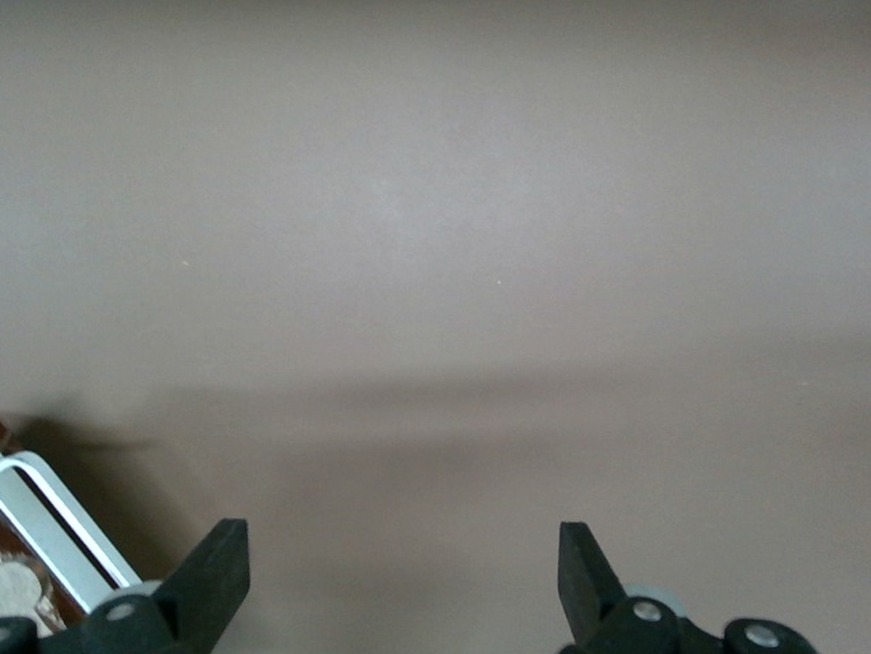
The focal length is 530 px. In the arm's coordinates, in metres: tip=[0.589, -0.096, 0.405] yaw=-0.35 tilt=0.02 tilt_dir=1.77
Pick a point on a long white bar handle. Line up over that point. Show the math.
Long white bar handle: pixel (61, 532)
Where the gripper would land: (429, 326)
Gap right in the image: about -0.295 m
Gap up in the image: about -0.141 m
Image right, in the arm's axes = (cos(yaw), sin(yaw)) = (cos(-0.35), sin(-0.35)) = (0.939, -0.343)
Image up, in the arm's axes = (-sin(yaw), cos(yaw)) = (0.343, 0.939)
Move = gap right * image right + gap up * image up = -0.295 * (0.939, -0.343) + (-0.141) * (0.343, 0.939) = (-0.325, -0.031) m
Goal = tip + move = (0.589, -0.096) + (-0.325, -0.031) = (0.264, -0.127) m
Distance to move = sqrt((-0.325)^2 + (-0.031)^2) = 0.326 m
Lined up to begin with (within 0.02 m)? 0.326 >= 0.02, so no
